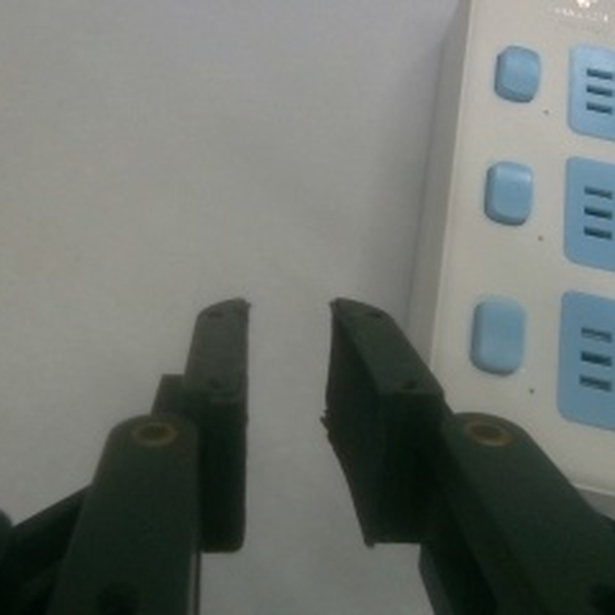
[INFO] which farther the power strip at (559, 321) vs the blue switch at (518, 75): blue switch
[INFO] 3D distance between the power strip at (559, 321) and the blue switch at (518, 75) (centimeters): 8
